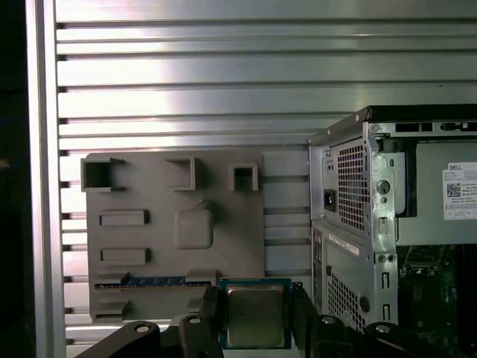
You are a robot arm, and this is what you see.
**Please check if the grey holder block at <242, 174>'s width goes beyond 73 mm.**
no

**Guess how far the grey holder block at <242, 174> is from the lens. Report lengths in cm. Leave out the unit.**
35.2

